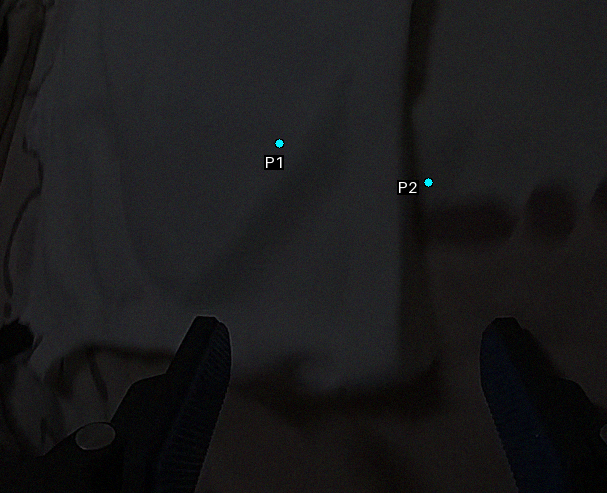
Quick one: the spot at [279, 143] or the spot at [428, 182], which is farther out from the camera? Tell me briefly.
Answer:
The farther one is the spot at [279, 143].
